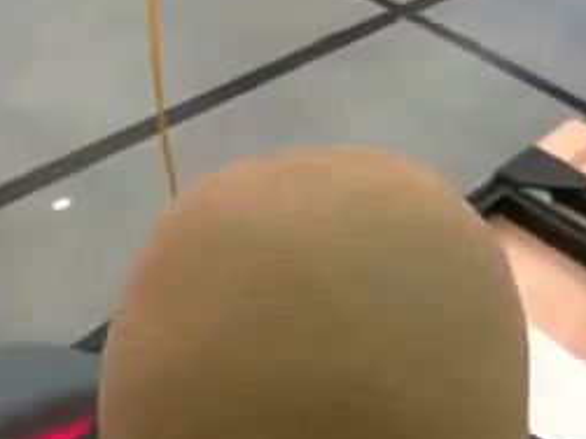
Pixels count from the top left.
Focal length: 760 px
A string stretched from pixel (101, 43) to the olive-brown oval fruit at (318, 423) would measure 2.46 metres.
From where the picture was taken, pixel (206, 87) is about 2.30 metres away.
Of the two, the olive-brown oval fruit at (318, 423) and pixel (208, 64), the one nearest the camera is the olive-brown oval fruit at (318, 423).
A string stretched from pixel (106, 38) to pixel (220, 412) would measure 2.48 metres.
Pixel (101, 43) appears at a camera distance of 2.38 metres.
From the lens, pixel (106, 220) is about 1.79 metres away.
